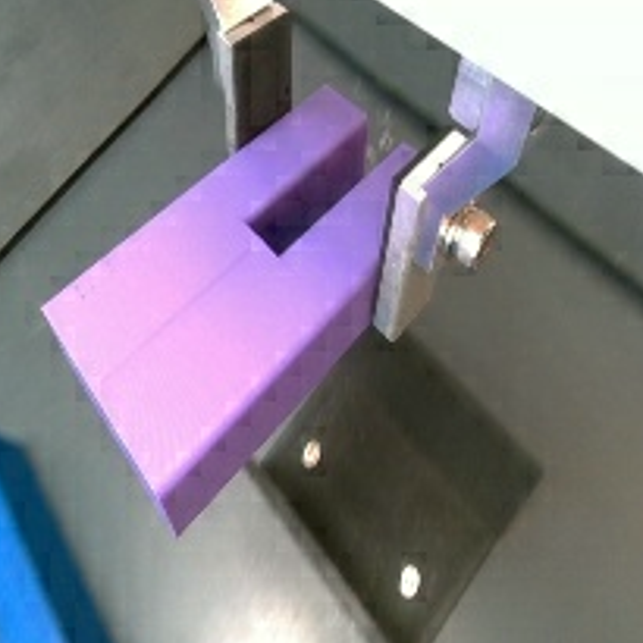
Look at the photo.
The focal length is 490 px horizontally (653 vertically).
1. How far away from the viewer does the point at (45, 575) sit? (in inches) Roughly is fine. Return JSON.
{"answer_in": 10}
2. What distance is there between the point at (111, 67) and the point at (64, 192)? (in inches) Roughly is fine. Return JSON.
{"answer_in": 3}
3. How far is the point at (183, 459) from where the picture was taken? (in inches) Roughly is fine. Return JSON.
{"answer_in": 4}
4. i need the depth for the point at (111, 67)
(in inches) Roughly is fine. Return JSON.
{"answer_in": 16}
5. At what distance from the camera does the point at (619, 641) appear? (in inches) Roughly is fine. Return JSON.
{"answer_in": 10}
6. From the camera, how far is the point at (64, 192)? (in inches) Roughly is fine. Return JSON.
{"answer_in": 16}
7. How far into the scene is the point at (421, 622), counting from the camera? (in inches) Roughly is fine. Return JSON.
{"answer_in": 10}
